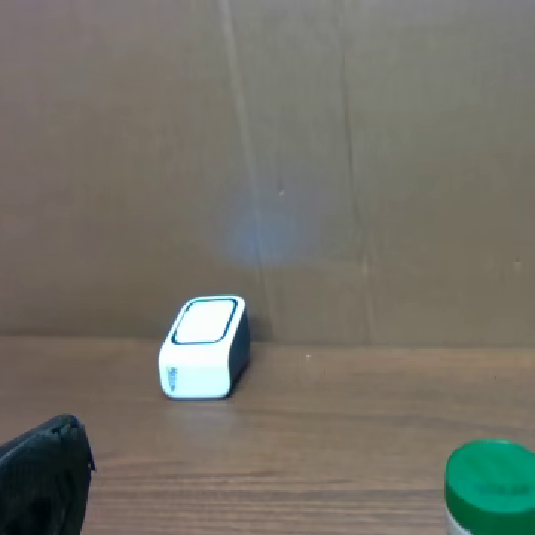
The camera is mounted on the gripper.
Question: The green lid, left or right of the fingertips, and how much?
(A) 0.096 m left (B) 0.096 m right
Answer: (B)

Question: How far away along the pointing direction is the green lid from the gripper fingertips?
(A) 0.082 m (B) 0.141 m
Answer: (B)

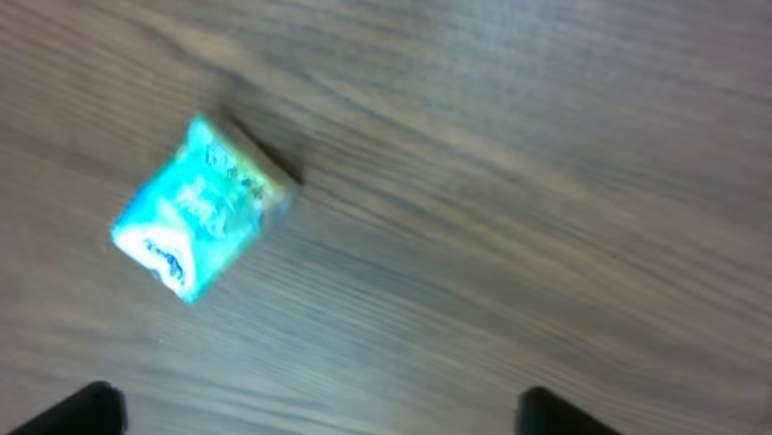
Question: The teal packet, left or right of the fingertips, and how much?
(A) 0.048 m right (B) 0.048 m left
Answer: (B)

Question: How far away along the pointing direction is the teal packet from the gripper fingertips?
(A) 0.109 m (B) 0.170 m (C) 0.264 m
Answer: (A)

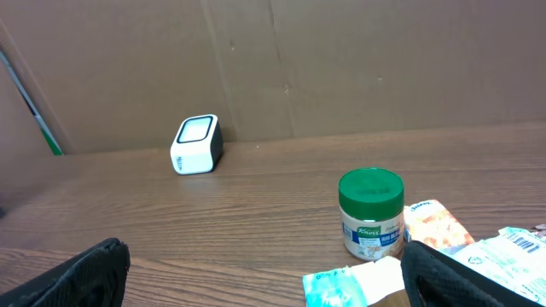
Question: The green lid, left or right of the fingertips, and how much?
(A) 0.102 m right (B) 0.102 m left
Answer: (A)

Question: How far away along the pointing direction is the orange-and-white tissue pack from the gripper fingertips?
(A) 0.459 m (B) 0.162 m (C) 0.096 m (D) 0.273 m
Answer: (B)

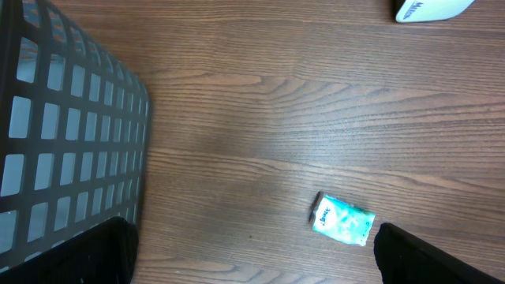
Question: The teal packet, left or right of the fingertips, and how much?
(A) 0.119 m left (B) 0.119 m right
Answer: (B)

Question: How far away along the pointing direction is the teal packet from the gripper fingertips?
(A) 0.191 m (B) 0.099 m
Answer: (A)

